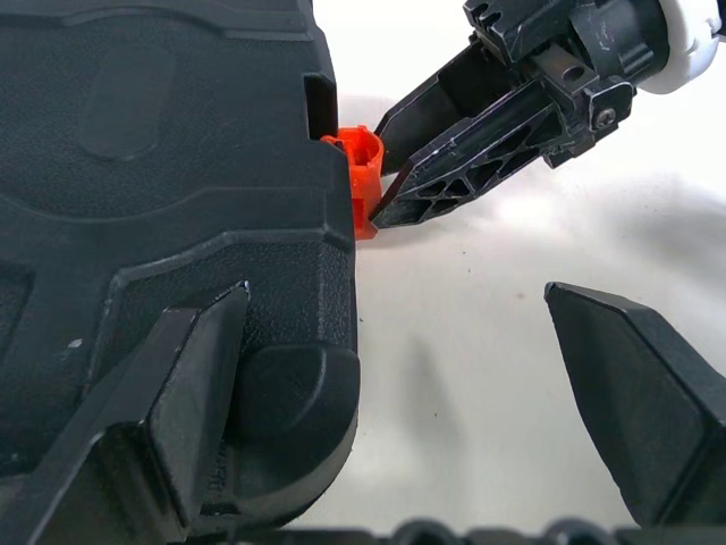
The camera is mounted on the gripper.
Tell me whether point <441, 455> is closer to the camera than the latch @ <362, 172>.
yes
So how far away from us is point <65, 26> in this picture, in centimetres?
15.1 centimetres
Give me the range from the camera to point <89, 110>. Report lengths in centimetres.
13.1 centimetres
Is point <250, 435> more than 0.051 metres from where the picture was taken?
yes
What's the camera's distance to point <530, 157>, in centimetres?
15.9 centimetres
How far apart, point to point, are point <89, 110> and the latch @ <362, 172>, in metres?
0.087 metres
